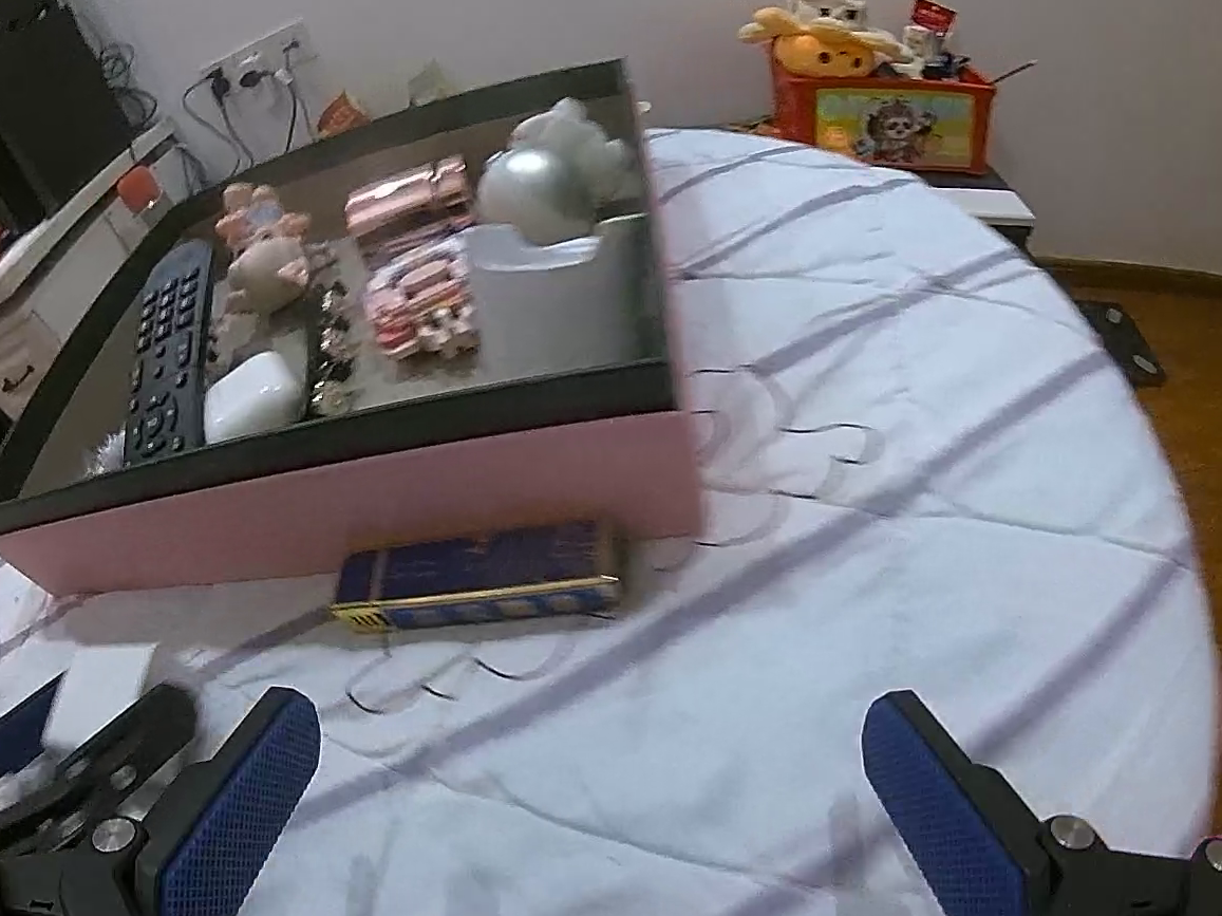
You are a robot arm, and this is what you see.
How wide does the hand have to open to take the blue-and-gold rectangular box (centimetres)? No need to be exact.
2 centimeters.
